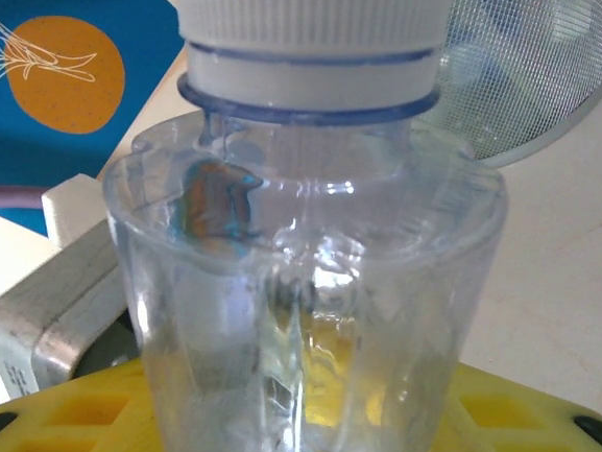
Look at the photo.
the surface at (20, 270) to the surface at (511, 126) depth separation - 11.3 inches
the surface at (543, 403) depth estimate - 2.7 inches
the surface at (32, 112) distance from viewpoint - 22.1 inches
